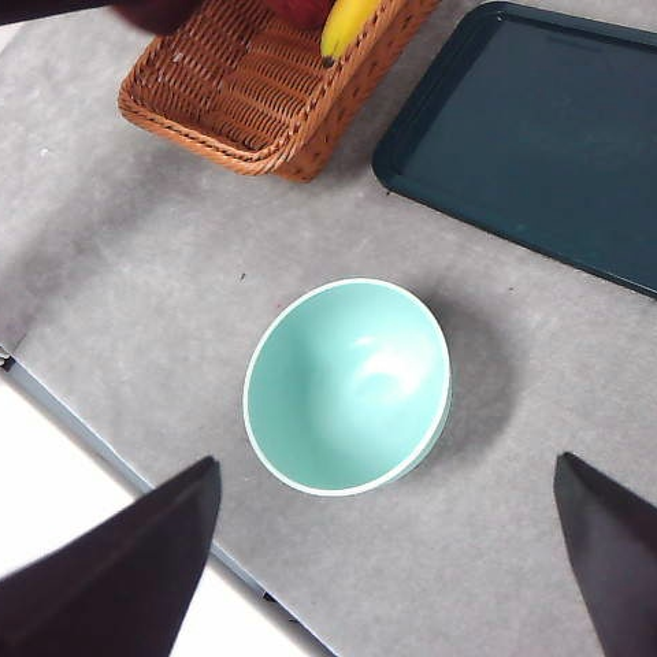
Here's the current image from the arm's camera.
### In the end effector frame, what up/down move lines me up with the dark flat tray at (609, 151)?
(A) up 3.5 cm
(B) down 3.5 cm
A

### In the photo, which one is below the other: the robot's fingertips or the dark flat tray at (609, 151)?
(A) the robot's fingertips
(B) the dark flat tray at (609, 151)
A

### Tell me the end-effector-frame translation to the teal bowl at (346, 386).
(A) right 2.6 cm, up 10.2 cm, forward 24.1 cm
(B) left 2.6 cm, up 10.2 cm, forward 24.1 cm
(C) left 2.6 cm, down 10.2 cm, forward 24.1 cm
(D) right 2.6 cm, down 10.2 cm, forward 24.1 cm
C

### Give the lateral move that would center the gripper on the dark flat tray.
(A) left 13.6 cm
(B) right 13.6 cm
B

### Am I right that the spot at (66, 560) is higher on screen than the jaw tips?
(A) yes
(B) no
B

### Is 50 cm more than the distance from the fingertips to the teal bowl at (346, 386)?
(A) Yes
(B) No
A

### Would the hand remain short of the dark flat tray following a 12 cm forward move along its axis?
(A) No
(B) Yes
B

